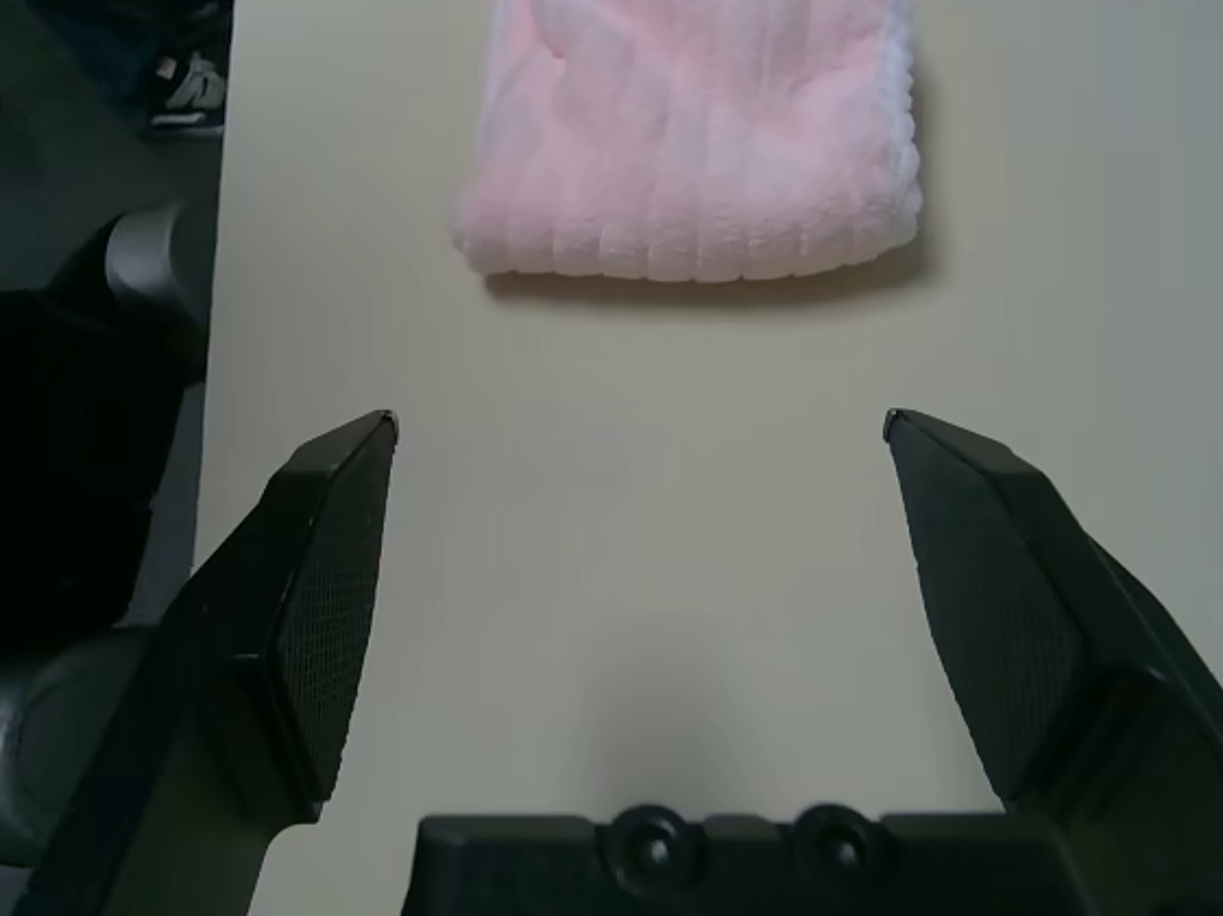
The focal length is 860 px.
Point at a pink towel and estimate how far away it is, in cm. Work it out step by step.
Pixel: (696, 118)
Edges: (487, 75), (910, 75)
Size in pixels = 910 - 487 = 423 px
Actual size ~ 13.3 cm
Depth = focal length * actual size / size in pixels = 860 * 13.3 / 423 = 27.0 cm
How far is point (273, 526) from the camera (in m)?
0.097
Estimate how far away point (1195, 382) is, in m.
0.201
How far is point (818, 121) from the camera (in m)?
0.242
